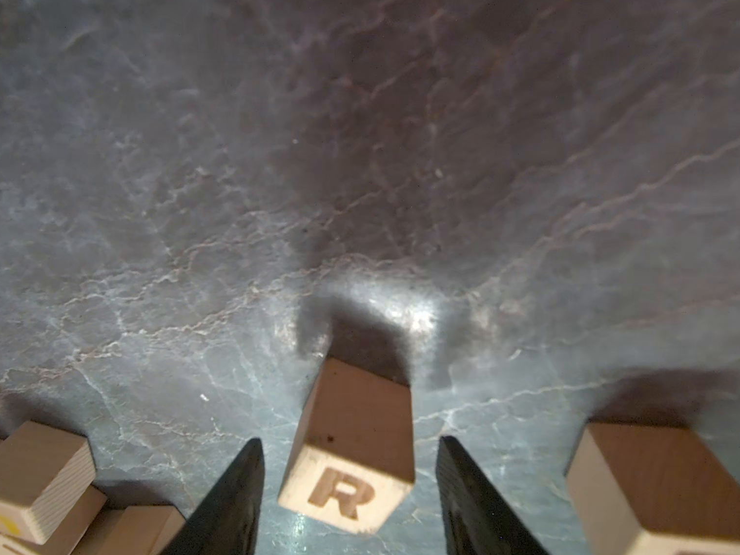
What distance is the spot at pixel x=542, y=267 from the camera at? Around 8.6 cm
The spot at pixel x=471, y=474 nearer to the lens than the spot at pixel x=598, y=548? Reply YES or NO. YES
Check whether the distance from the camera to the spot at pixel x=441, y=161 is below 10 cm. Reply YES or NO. YES
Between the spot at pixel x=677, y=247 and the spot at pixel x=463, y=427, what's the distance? Around 7.5 cm
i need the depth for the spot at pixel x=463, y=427 Around 11.5 cm
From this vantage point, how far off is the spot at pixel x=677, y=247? Around 8.1 cm
